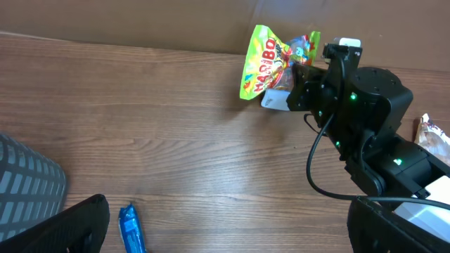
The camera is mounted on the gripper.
1. Do you know how far the fingertips are from the packet near (272, 56)? Roughly is fine.
about 41 centimetres
2. How far to the left or right of where the gripper is pointing is the grey basket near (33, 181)? Roughly is fine.
28 centimetres to the left
3. would 8.1 centimetres of forward travel leave the gripper short of the grey basket
yes
